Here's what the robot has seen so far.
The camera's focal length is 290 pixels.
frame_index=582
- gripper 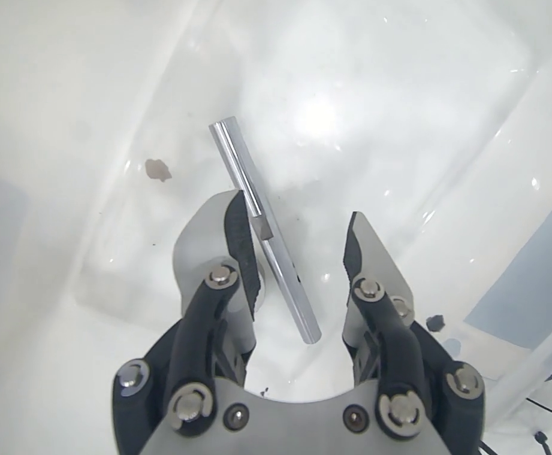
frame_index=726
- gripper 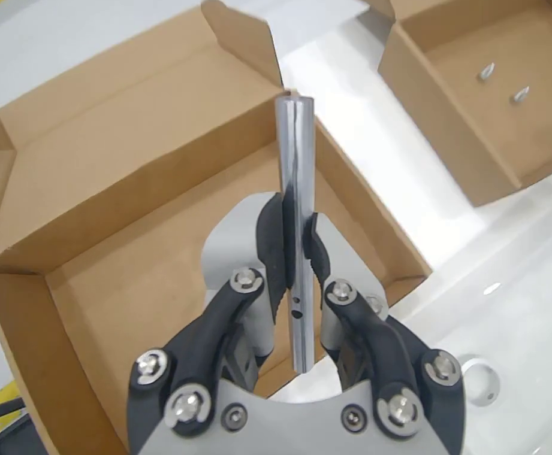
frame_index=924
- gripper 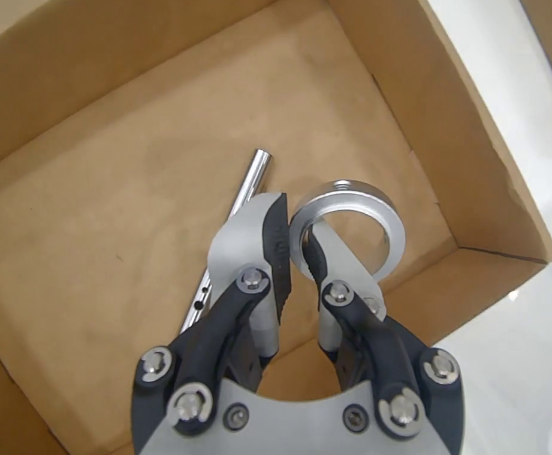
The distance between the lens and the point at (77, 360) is 18.8 centimeters.
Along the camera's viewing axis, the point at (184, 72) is 18.3 centimeters out.
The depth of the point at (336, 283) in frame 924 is 9.4 centimeters.
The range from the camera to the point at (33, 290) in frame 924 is 18.4 centimeters.
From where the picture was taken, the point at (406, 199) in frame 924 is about 19.3 centimeters away.
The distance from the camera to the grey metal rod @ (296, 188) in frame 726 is 12.2 centimeters.
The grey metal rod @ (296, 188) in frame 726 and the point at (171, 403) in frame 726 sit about 8.7 centimeters from each other.
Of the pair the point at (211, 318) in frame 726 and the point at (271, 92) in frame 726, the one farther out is the point at (271, 92) in frame 726.
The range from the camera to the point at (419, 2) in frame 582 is 13.5 centimeters.
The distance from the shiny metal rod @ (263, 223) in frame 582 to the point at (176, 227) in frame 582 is 5.1 centimeters.
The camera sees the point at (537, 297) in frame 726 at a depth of 29.1 centimeters.
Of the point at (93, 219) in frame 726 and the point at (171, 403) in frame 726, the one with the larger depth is the point at (93, 219) in frame 726.
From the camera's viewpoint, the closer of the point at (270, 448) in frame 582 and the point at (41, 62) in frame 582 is the point at (270, 448) in frame 582.
